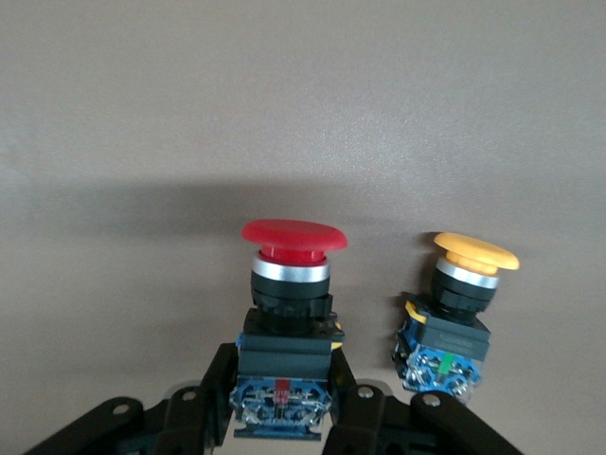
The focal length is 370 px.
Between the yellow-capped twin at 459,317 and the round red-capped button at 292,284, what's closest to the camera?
the round red-capped button

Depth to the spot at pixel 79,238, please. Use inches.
7.6 in

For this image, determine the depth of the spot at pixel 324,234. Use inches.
5.1 in

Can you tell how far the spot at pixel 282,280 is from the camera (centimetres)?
12.5 cm

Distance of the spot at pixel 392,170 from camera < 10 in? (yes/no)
yes

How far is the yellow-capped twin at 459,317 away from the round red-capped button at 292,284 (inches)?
3.7 in

